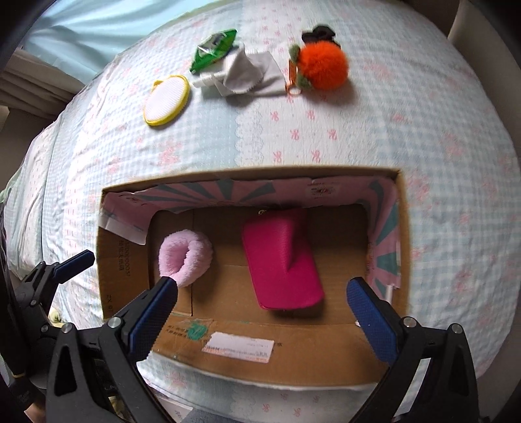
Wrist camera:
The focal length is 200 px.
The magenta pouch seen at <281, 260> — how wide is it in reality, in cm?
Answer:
I'd put it at 6.4cm.
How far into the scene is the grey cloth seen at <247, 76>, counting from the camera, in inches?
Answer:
That's 9.0in.
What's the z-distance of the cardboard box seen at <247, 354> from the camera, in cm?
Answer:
I'd say 15.2cm.
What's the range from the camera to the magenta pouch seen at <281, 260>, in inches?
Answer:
It's about 6.9in away.
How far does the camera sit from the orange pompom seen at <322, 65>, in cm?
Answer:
It's 17.9cm away.
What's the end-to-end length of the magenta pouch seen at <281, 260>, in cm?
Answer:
I'd say 9.7cm.
